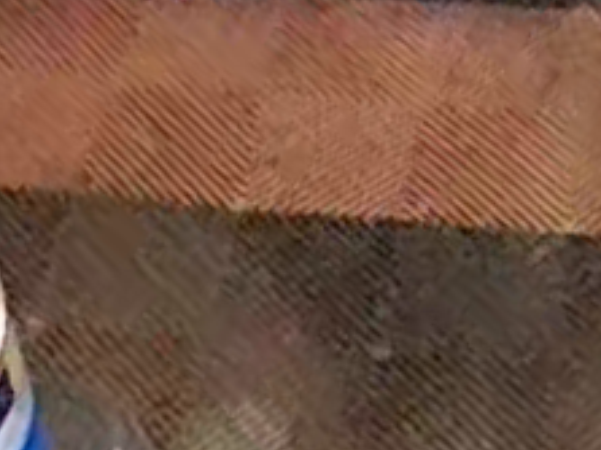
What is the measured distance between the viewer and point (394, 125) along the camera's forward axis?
2162 mm

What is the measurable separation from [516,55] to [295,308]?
50.5 centimetres

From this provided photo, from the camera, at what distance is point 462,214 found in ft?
6.860

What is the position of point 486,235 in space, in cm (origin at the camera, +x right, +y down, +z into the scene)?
(23.1, 1.3, 207.0)

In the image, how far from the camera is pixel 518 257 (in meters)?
2.040

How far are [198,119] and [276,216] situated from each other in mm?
188

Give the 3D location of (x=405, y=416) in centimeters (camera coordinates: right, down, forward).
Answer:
(11.8, 21.6, 187.7)

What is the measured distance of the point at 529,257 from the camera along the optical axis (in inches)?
80.47

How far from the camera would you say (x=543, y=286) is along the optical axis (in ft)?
6.575

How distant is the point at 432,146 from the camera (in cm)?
213.9

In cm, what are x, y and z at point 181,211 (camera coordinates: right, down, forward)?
(-14.8, -1.7, 211.3)

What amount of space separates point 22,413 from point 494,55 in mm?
1396

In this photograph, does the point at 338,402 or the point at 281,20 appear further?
the point at 281,20

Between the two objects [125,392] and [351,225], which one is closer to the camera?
[125,392]

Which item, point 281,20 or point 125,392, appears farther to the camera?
point 281,20

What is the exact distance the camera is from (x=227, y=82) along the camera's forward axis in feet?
7.277

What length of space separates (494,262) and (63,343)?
52.5cm

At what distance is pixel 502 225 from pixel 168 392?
473 mm

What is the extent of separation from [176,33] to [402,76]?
318 millimetres

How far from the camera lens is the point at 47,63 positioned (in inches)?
90.18

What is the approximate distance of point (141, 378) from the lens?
1.928m
